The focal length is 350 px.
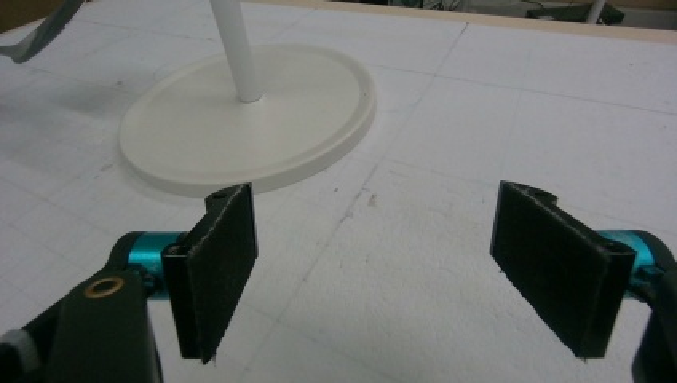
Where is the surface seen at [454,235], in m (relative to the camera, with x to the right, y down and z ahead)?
(0.063, 0.024, 0.188)

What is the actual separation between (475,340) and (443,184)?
0.316 feet

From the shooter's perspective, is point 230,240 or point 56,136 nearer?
point 230,240

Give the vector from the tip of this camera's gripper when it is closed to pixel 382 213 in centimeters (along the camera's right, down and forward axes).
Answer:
(1.7, 0.6, 9.0)

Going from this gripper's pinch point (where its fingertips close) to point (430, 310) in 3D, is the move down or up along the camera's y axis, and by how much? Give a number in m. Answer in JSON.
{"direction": "down", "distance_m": 0.048}

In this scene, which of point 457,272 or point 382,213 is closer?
point 457,272

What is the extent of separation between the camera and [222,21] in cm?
23.8

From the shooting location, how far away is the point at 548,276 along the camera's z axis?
0.079m

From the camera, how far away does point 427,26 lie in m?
0.392

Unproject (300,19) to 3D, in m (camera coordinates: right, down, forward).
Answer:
(-0.047, -0.216, 0.437)

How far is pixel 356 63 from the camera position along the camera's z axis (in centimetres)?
31.6

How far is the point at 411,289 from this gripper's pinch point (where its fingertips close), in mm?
73

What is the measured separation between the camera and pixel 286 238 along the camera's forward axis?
7.67 inches

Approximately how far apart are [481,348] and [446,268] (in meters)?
0.040

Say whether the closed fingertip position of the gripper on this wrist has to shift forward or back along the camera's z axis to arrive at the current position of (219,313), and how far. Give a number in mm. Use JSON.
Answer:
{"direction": "back", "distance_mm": 35}

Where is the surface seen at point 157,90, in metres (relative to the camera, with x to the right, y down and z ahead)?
(-0.162, -0.090, 0.309)

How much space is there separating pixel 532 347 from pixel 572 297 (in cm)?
9.0

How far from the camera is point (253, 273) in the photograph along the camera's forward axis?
18.0cm

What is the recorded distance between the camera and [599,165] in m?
0.217

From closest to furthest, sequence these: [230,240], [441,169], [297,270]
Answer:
1. [230,240]
2. [297,270]
3. [441,169]

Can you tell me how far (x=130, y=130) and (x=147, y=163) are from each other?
52mm

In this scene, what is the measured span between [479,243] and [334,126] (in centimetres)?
12.5

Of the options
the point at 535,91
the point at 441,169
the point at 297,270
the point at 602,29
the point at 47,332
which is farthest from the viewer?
the point at 602,29

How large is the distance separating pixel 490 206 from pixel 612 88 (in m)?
0.178

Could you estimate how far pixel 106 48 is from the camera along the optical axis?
424mm

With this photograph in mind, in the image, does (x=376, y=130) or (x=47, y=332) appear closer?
(x=47, y=332)

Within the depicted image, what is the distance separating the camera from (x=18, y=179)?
0.828 feet
